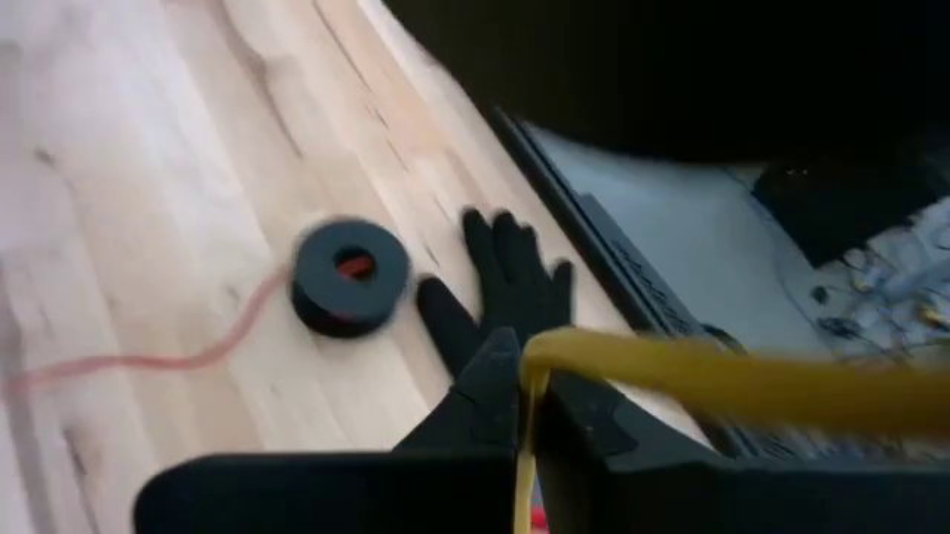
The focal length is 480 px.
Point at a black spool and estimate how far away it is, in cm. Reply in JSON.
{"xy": [351, 266], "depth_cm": 28.0}
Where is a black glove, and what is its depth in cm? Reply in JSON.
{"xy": [526, 294], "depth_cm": 33.5}
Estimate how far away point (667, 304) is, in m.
0.391
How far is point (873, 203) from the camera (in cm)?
187.0
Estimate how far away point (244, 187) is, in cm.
31.4
